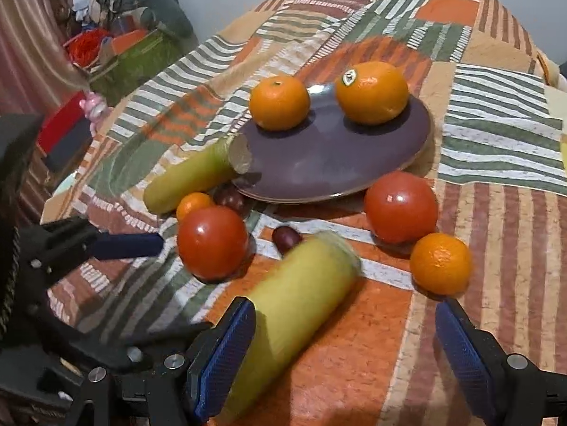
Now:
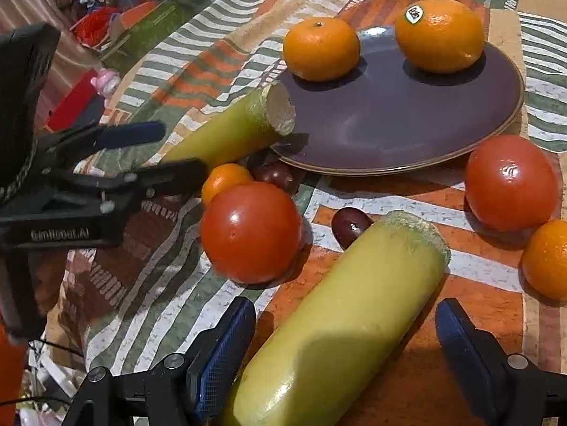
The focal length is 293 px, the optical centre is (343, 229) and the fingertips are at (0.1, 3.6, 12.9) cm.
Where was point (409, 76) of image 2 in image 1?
[346, 126]
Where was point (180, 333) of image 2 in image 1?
[156, 312]
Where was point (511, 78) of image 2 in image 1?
[424, 126]
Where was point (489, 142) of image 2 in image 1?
[385, 177]
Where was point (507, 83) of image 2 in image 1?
[418, 131]
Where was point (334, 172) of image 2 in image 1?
[277, 201]
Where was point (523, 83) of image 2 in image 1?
[436, 130]
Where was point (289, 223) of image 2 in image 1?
[239, 237]
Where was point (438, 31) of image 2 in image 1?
[365, 91]
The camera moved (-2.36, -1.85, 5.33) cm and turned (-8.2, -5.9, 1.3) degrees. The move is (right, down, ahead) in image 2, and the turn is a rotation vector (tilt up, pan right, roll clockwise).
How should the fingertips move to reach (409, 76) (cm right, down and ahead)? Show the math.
Same point in image 1: (346, 126)
Lens distortion: too large to triangulate
Depth by eye ~ 19.7 cm
Right of the camera ~ 5.0 cm
Down from the camera ~ -11.6 cm
From the fingertips = (right, down, depth) - fingertips = (5.0, -11.6, 19.7) - (0.1, 3.6, 12.9) = (4.9, -15.2, 6.8) cm
If I closed now, would that point be between the fingertips? no
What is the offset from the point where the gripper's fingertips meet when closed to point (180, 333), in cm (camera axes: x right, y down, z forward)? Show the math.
Same point in image 1: (156, 312)
Lens distortion: large, but it has little effect on this depth
Without the rotation = (156, 312) rotated by (8.2, 5.9, -1.3) degrees = (202, 268)
Shift in y = 268 - 333 = -65 px
Pixels from centre = 268 - 229 = 39 px
Depth = (focal length * move down - pixels from centre * move ahead) / shift = (293 * (-1.85) - 39 * 5.33) / (-65) = (-542.05 - 207.87) / (-65) = -749.92 / (-65) = 11.5 cm
Right of the camera ~ -7.6 cm
Down from the camera ~ 4.8 cm
From the fingertips = (right, down, depth) - fingertips = (-7.6, 4.8, 11.5) - (0.1, 3.6, 12.9) = (-7.7, 1.2, -1.4) cm
If I closed now, would that point be between the fingertips? no
